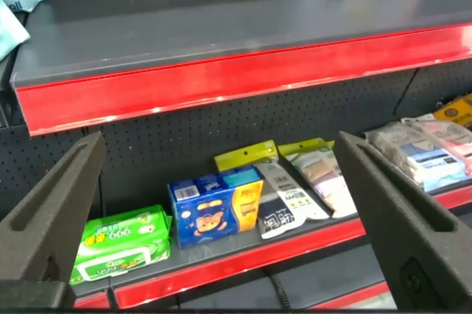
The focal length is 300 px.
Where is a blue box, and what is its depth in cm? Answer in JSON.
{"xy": [215, 199], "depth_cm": 50.9}
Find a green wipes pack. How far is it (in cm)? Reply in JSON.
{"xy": [124, 244], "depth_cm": 48.5}
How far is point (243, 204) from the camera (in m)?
0.542
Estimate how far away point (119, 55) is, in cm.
26.9
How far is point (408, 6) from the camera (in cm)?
36.1
